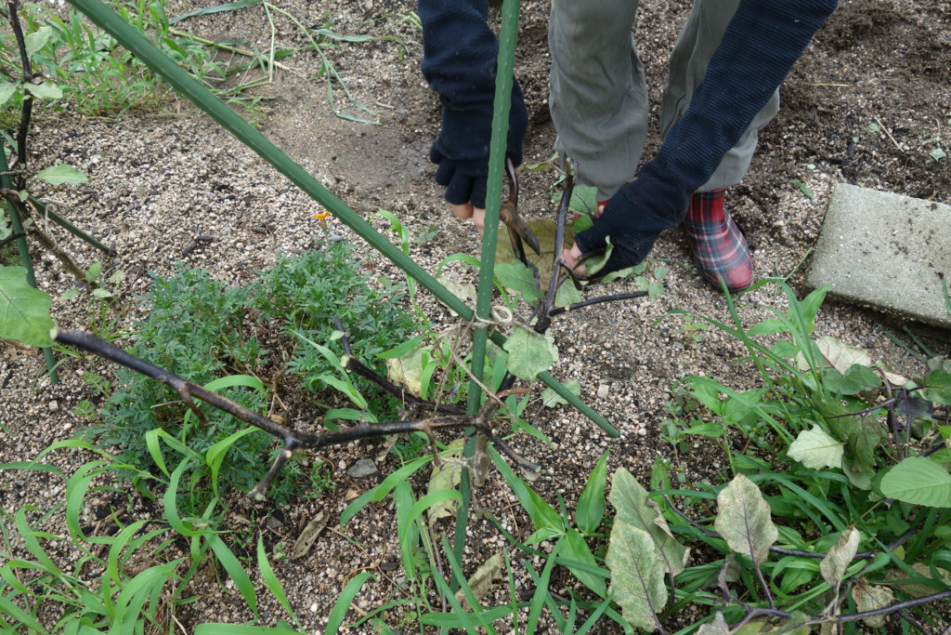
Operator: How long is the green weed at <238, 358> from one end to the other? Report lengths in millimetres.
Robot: 402mm.
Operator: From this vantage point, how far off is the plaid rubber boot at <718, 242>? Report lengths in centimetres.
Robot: 124.4cm.
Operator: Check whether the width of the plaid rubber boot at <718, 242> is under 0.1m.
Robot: Yes.
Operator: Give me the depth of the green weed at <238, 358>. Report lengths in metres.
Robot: 0.907m.
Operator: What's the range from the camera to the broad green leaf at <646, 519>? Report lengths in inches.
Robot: 30.3in.
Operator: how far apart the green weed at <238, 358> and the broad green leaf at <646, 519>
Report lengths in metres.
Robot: 0.500m.
